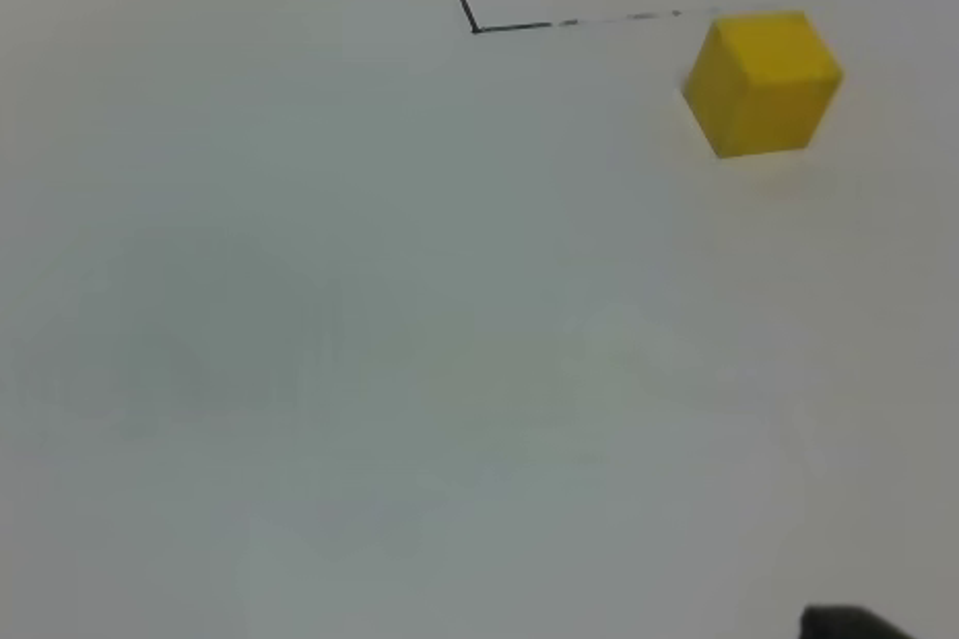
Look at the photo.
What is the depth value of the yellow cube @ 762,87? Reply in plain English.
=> I'd estimate 18.8 in.
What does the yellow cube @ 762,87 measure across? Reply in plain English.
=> I'd say 2.4 in.
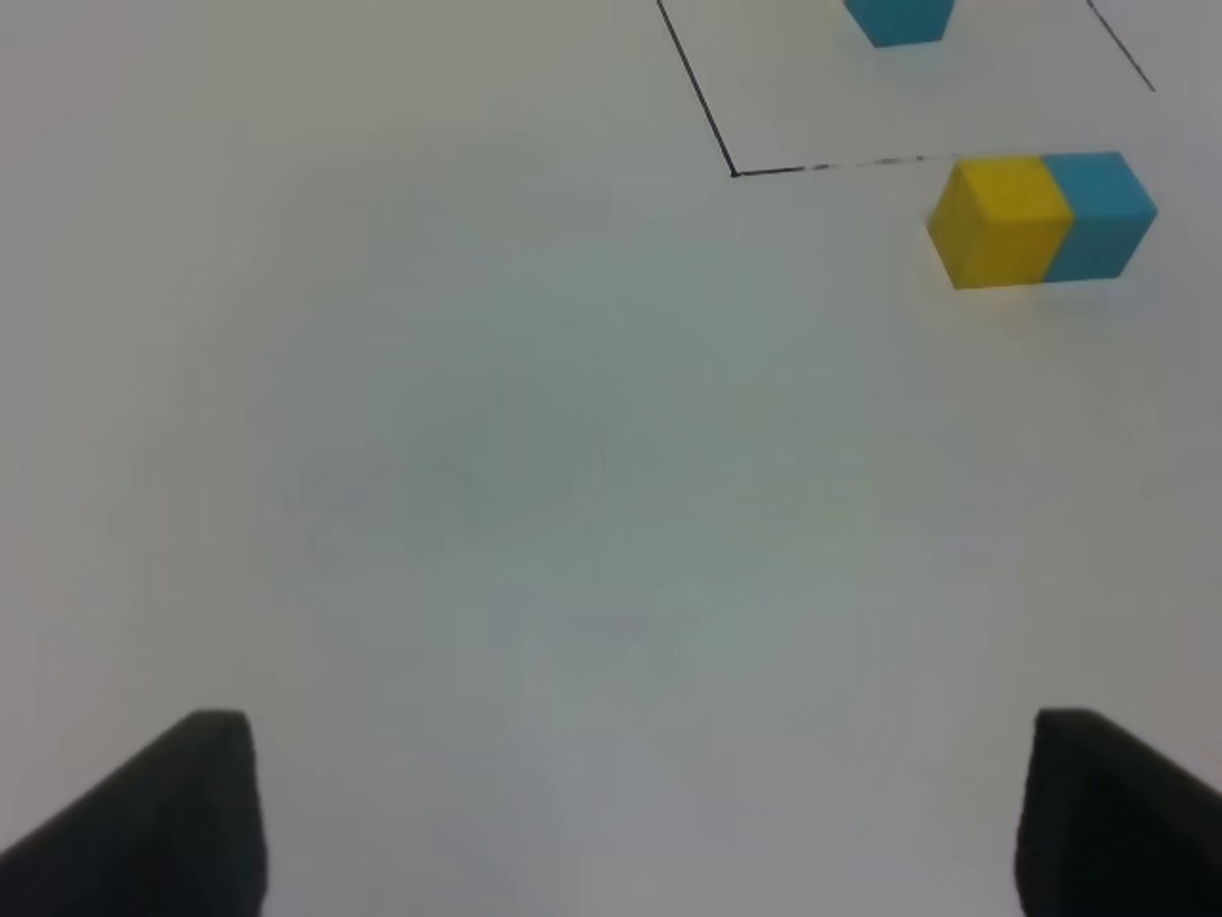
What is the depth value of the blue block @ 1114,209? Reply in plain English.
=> I'd estimate 19.2 in.
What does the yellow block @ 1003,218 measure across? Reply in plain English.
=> I'd say 2.3 in.
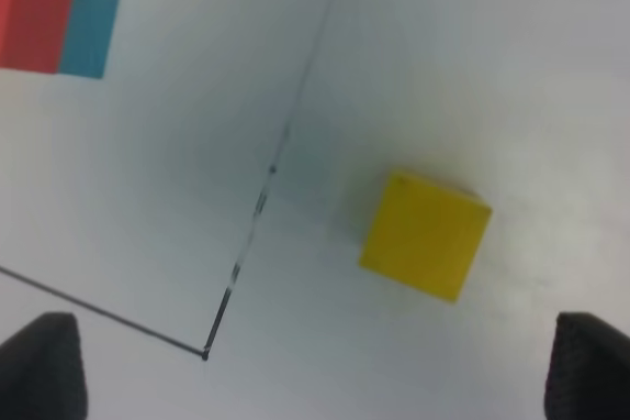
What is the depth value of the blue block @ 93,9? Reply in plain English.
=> I'd estimate 11.5 in.
